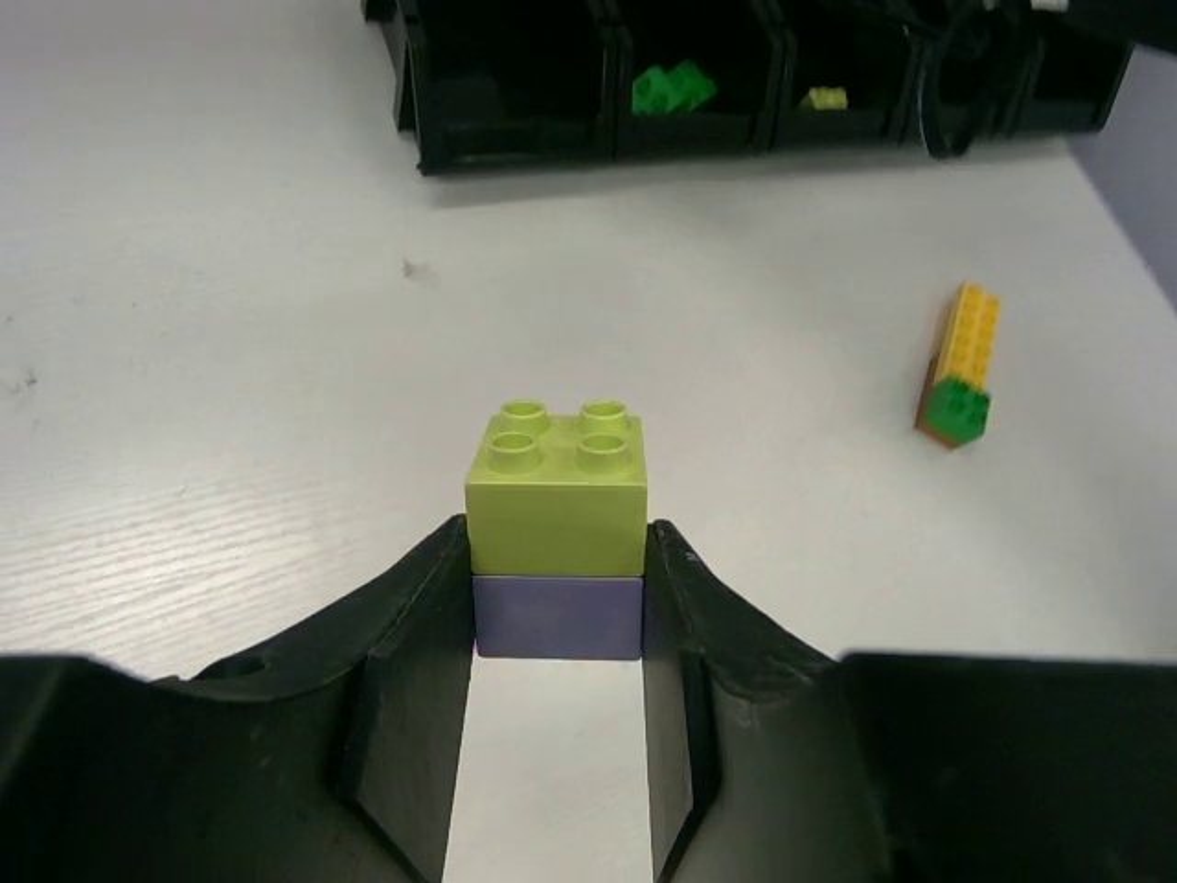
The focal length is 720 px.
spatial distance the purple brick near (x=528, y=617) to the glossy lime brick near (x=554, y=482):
2.9 centimeters
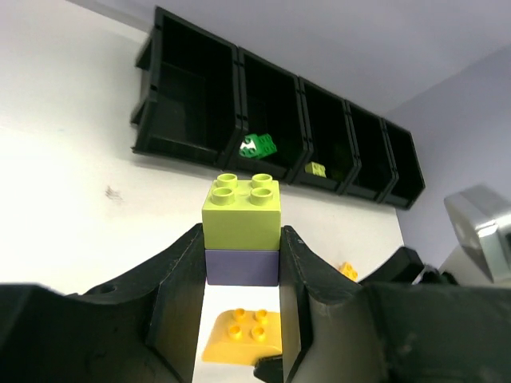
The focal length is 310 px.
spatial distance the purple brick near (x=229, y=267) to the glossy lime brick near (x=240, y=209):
2.8 centimeters
